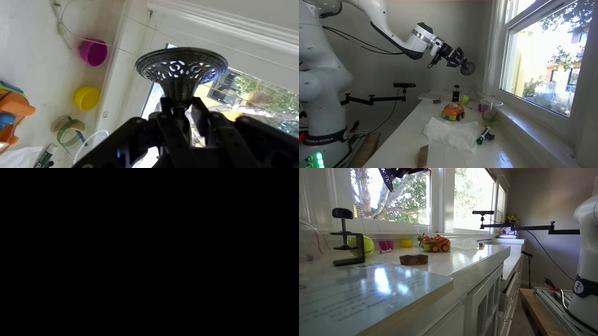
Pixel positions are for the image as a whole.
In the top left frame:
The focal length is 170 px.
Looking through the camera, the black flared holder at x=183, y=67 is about 5.9 inches away.
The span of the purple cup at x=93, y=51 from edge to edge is 2.5 inches.
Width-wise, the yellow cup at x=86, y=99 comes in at 2.3 inches.
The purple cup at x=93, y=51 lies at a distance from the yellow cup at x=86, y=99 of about 4.7 inches.
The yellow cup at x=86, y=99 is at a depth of 16.7 inches.
